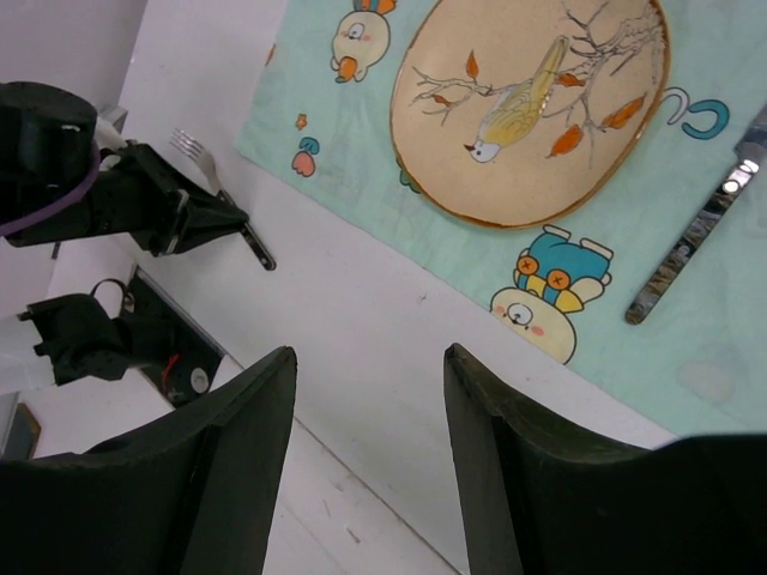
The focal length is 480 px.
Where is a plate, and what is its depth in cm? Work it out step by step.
Location: (523, 101)
Opposite edges: (391, 114), (652, 114)
Span in pixels = 652 − 391 = 261 px
Actual span ≈ 19.5 cm
Depth = focal length × actual span / span in pixels = 480 × 19.5 / 261 = 35.9 cm
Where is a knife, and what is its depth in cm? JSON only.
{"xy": [675, 266], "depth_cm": 30.8}
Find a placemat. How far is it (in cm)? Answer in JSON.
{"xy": [688, 368], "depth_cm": 30.8}
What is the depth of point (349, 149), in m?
0.446
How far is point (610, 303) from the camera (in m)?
0.332
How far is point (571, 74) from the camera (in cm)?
33.5
